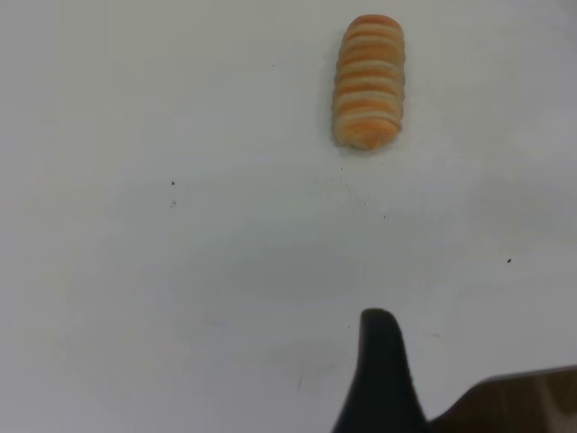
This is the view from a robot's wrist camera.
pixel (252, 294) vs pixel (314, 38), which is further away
Pixel (314, 38).
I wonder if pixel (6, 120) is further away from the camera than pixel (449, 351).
Yes.
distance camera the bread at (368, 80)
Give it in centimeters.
Around 50.5 cm.
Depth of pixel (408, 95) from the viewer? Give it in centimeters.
Around 54.7 cm.
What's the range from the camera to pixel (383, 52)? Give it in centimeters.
Around 51.9 cm.
